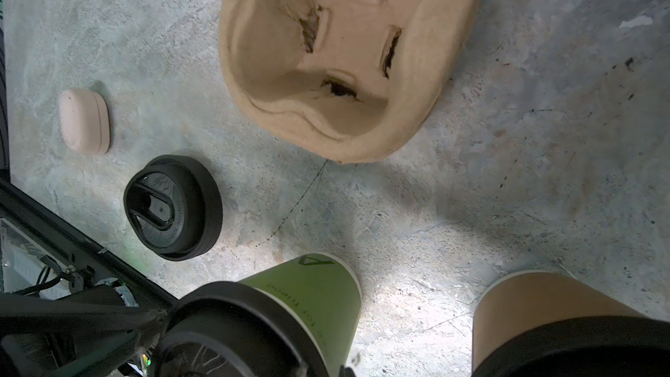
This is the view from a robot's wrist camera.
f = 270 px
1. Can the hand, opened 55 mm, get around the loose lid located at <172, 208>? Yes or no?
no
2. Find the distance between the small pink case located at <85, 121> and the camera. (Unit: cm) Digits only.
26.0
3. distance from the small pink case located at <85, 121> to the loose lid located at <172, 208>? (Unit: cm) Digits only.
13.2
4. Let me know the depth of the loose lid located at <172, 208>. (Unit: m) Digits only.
0.227
